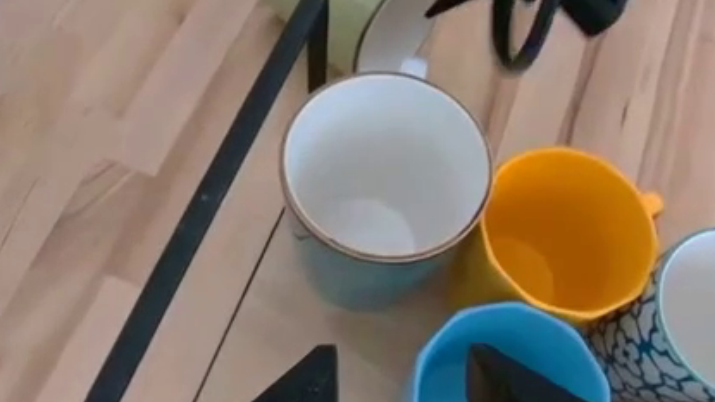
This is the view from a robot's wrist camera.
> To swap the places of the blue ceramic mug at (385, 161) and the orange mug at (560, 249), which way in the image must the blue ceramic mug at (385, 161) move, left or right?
Right.
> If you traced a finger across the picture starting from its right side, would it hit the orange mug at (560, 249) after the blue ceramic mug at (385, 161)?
No.
